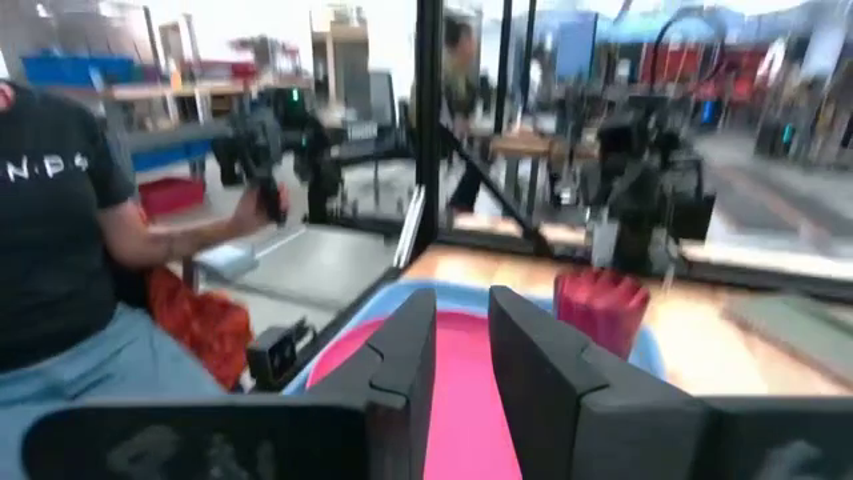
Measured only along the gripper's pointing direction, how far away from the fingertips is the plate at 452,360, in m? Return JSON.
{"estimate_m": 0.311}

